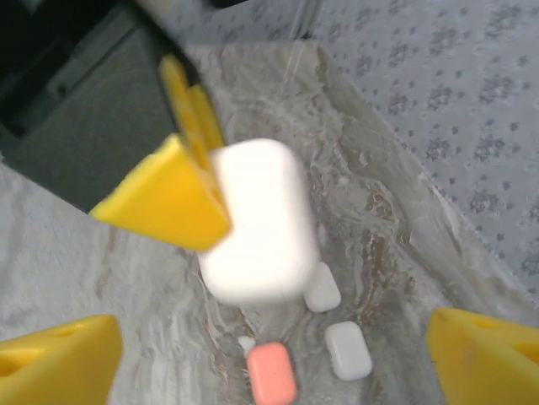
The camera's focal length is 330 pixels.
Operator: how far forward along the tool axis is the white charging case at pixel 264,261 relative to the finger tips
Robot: Around 0.018 m to go.
